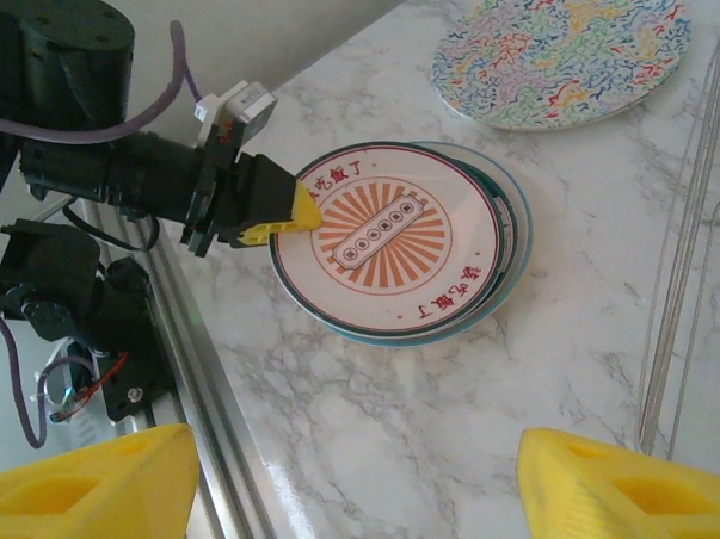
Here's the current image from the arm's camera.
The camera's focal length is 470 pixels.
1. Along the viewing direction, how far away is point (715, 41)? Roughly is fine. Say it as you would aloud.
Forty-five centimetres
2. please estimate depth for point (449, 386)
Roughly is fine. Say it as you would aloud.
Thirty-six centimetres
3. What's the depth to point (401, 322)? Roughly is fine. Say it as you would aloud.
Thirty-four centimetres
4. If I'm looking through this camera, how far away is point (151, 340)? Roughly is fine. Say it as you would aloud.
Forty-eight centimetres
